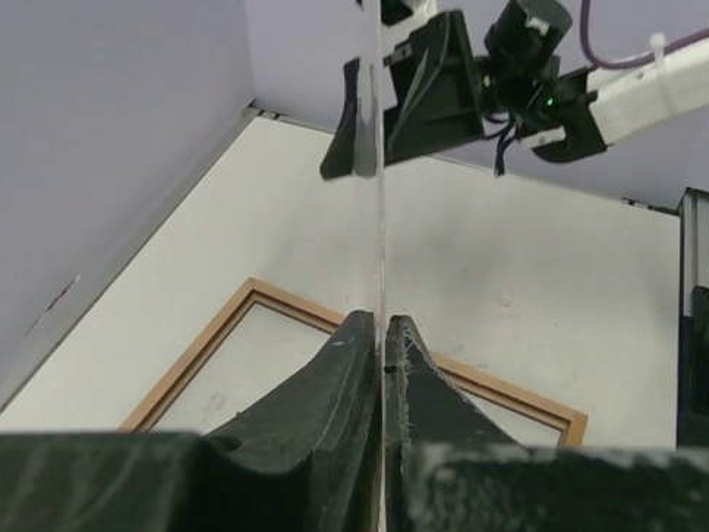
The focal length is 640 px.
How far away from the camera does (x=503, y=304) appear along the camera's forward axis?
805 millimetres

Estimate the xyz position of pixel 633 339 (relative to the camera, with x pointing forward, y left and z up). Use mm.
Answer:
(765, -348, -91)

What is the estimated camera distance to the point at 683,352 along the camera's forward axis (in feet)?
2.457

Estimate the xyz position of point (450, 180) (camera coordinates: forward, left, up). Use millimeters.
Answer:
(974, -151, 132)

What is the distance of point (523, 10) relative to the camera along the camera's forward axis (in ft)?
1.647

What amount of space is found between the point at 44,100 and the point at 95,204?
0.527ft

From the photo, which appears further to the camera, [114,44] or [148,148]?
[148,148]

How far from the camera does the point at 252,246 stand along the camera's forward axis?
34.73 inches

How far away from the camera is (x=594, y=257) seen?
2.819 ft

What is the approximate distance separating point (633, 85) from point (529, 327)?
1.151 feet

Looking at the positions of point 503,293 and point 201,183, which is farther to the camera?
point 201,183

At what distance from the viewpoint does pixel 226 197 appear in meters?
0.953

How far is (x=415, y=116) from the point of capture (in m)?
0.466

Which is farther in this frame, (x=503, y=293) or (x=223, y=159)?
(x=223, y=159)

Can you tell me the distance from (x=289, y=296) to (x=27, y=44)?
15.37 inches

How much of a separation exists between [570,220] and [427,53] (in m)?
0.515

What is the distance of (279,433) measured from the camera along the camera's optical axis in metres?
0.079

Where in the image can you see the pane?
[378,115]
